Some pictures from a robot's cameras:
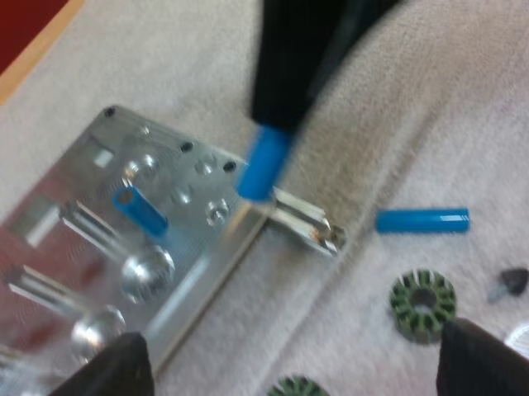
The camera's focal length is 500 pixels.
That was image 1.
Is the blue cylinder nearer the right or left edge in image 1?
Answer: Right.
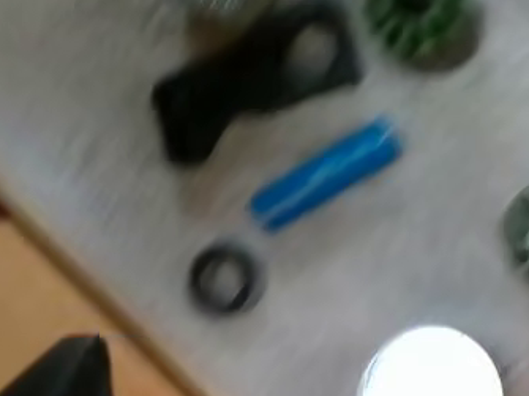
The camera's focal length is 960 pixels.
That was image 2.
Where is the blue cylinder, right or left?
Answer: Right.
